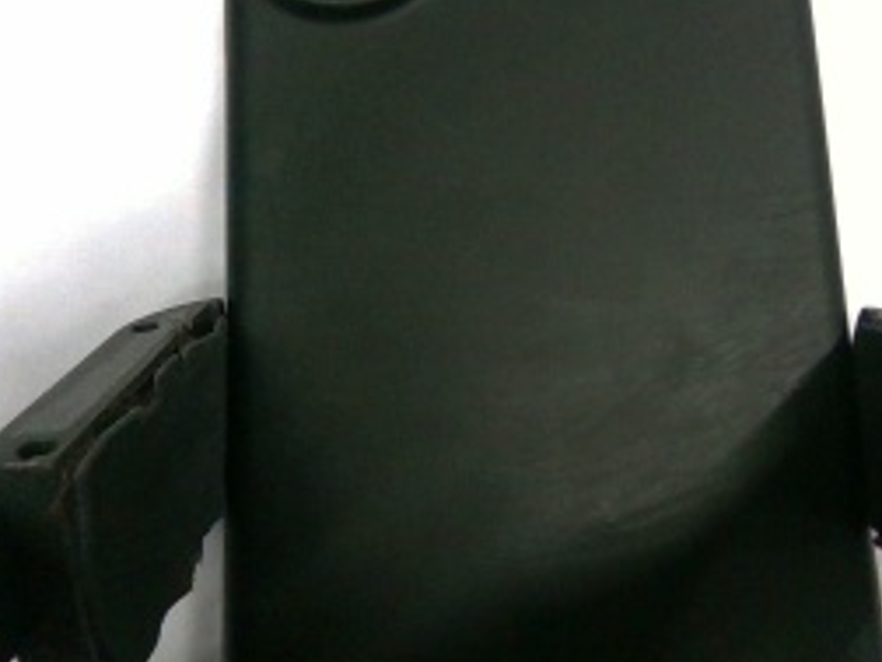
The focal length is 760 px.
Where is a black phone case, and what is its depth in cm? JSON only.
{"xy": [551, 555], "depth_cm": 8.5}
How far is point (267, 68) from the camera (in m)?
0.095
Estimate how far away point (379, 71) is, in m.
0.094
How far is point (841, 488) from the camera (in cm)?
8.5
